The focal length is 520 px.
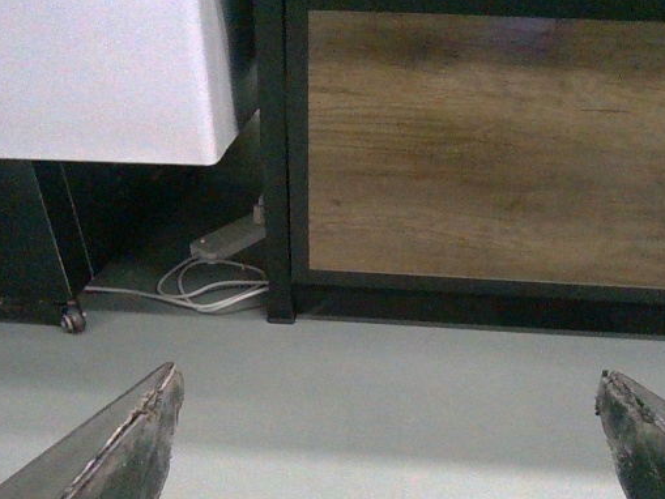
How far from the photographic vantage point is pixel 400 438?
0.739 m

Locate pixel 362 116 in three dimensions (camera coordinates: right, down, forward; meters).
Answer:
(0.043, -0.188, 0.751)

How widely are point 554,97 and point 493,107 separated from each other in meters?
0.081

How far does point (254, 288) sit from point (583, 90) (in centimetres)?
64.4

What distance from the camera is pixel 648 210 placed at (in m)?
0.786

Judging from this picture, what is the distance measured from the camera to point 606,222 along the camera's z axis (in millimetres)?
799

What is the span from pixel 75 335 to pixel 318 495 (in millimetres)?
546

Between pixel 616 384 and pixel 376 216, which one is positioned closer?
pixel 616 384

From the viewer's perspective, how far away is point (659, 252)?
813 mm

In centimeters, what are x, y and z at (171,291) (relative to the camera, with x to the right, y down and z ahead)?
(-30.8, 8.2, 100.2)

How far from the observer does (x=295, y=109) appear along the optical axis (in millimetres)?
748

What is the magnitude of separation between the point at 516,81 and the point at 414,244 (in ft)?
0.928

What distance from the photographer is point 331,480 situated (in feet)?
2.224

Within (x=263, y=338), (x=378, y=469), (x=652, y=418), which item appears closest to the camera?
(x=652, y=418)

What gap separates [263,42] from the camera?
710mm

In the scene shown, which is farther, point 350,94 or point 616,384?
point 350,94

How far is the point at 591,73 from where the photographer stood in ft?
2.262

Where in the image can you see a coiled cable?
[208, 290]
